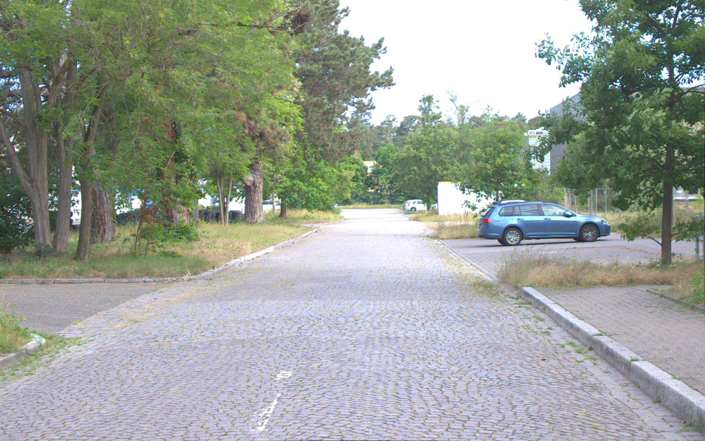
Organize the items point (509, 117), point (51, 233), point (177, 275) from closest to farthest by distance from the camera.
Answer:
point (177, 275), point (51, 233), point (509, 117)

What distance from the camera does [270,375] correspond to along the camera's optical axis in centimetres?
1105

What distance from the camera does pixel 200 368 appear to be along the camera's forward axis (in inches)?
464

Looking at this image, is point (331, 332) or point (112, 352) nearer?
point (112, 352)

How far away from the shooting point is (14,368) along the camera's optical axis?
41.7ft

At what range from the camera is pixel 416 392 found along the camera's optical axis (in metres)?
10.1

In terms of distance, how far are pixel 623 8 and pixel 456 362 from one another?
11.0m

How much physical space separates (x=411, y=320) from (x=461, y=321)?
690mm

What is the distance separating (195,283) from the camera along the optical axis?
83.5 feet

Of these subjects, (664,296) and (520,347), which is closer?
(520,347)

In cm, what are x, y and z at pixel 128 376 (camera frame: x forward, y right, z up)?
(1146, -202, -145)

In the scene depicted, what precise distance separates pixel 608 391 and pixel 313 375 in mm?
2541

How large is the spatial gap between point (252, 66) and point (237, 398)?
618 inches

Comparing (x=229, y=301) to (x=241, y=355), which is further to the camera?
(x=229, y=301)

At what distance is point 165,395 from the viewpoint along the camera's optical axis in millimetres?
10138

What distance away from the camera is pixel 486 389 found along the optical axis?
10.5 metres

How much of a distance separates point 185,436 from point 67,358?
556 cm

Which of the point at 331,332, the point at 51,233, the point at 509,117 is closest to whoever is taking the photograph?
the point at 331,332

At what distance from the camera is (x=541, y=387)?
1077 centimetres

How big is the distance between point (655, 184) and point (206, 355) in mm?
11729

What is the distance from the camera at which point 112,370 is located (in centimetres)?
1196

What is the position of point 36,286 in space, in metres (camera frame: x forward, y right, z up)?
(23.98, -5.98, -1.34)

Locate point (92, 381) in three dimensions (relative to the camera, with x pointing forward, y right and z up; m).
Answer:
(11.27, -2.31, -1.47)
